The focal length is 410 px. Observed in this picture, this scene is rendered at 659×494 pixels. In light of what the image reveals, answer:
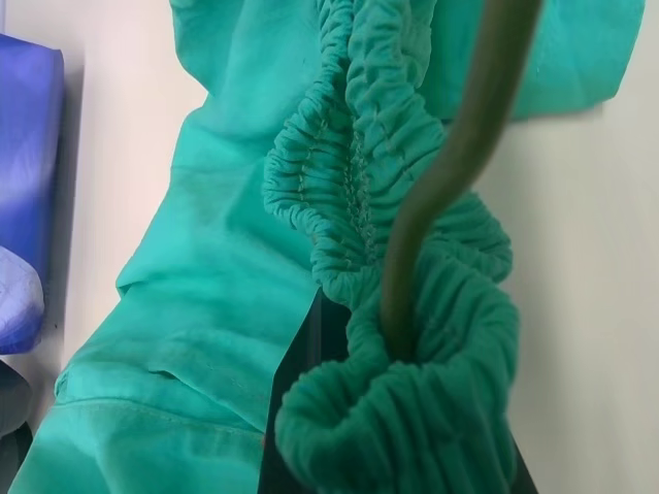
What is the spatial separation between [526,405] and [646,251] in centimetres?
6.0

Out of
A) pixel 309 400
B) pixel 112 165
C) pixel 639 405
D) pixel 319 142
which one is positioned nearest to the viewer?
pixel 309 400

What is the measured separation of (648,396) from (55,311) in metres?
0.371

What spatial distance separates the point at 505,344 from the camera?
66 millimetres

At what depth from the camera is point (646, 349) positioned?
0.117 meters

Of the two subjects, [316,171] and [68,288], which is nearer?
[316,171]

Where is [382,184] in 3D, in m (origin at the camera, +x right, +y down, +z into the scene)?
(0.010, -0.012, 0.078)

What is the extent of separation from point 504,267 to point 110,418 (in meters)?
0.121

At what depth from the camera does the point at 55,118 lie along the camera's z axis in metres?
0.299

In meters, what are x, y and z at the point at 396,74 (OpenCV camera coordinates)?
(0.012, -0.032, 0.075)

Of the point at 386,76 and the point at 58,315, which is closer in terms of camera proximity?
the point at 386,76

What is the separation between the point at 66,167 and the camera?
32.3 cm

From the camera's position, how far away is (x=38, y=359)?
0.327 meters

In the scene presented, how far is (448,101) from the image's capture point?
0.404 feet

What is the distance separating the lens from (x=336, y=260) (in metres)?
0.075

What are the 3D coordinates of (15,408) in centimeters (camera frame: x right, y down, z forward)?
(-22.6, 11.7, 28.9)

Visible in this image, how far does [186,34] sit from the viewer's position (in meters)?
0.163

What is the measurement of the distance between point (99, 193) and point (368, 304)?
29.6 centimetres

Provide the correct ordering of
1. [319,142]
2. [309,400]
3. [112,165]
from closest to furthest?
1. [309,400]
2. [319,142]
3. [112,165]

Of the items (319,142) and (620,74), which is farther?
(620,74)

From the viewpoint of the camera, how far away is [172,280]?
0.522ft

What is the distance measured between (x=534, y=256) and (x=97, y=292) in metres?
0.283

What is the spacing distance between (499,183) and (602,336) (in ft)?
0.193
